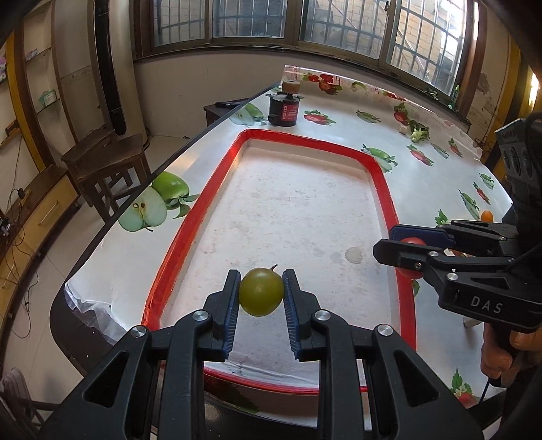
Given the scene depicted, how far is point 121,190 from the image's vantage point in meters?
1.292

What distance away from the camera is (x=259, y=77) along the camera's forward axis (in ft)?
3.990

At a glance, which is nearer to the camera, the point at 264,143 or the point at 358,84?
the point at 264,143

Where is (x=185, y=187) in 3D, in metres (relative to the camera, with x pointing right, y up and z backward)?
(-0.090, 0.041, -0.237)

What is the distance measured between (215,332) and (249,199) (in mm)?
177

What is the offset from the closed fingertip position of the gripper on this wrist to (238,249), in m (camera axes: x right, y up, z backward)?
(-0.020, 0.009, -0.063)

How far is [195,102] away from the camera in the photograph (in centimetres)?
148.6

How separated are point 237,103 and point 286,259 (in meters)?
1.241

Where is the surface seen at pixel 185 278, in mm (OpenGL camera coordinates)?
(-65, -49, -169)

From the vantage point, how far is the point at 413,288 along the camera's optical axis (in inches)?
6.82

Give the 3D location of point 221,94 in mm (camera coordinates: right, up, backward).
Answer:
(-301, 987, -1386)

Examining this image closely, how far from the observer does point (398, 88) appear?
929mm

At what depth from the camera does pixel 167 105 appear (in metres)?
1.552

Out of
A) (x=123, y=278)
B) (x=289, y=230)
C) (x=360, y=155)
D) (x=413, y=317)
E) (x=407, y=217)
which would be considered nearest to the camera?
(x=413, y=317)

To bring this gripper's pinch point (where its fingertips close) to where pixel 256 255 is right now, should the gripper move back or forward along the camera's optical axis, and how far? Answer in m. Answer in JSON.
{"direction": "forward", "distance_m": 0.060}

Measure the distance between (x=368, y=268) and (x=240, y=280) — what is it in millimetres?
140

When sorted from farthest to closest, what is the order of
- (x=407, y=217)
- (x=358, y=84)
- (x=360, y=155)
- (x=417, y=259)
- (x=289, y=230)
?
(x=358, y=84) → (x=360, y=155) → (x=407, y=217) → (x=289, y=230) → (x=417, y=259)

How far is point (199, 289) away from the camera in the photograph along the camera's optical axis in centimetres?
16.4

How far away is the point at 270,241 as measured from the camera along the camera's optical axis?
0.201m

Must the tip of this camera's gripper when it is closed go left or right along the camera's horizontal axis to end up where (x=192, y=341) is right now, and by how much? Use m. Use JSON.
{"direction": "left", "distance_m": 0.025}

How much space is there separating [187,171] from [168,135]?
1948 mm

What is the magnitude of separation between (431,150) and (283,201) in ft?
1.735

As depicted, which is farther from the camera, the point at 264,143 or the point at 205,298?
the point at 264,143

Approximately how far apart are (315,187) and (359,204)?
0.063 m

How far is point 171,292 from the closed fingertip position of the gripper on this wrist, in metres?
0.077

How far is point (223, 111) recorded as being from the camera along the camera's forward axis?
110.2cm

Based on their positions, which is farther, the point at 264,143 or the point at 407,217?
the point at 264,143
